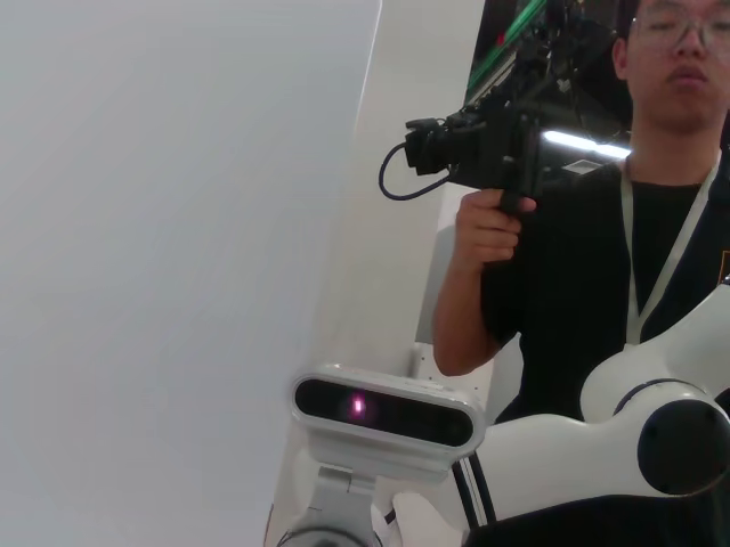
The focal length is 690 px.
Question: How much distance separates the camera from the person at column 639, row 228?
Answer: 32 inches

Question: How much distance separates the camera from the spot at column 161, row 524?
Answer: 26 inches

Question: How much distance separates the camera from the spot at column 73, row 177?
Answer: 25 inches

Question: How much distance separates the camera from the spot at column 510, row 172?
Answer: 28 inches

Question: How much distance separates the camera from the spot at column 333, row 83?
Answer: 27 inches

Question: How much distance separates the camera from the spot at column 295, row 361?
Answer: 26 inches

